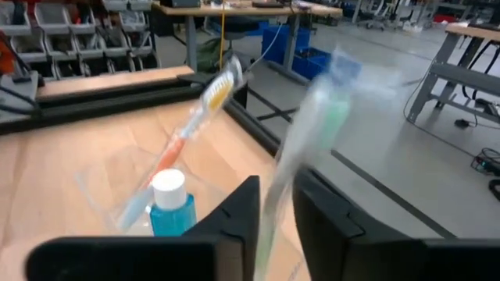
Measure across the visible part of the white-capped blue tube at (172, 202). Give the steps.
True size ≈ 2.9 cm
Opposite edges: (154, 202), (194, 202)
Apparent size = 194 - 154 = 40 px
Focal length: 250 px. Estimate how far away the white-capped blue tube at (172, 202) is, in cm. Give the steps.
Distance = focal length · true size / apparent size = 250 · 2.9 / 40 = 18.1 cm
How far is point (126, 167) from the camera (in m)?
0.324
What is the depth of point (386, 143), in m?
2.006
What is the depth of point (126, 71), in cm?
188.1
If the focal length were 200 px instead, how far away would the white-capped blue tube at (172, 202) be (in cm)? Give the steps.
Distance = focal length · true size / apparent size = 200 · 2.9 / 40 = 14.5 cm
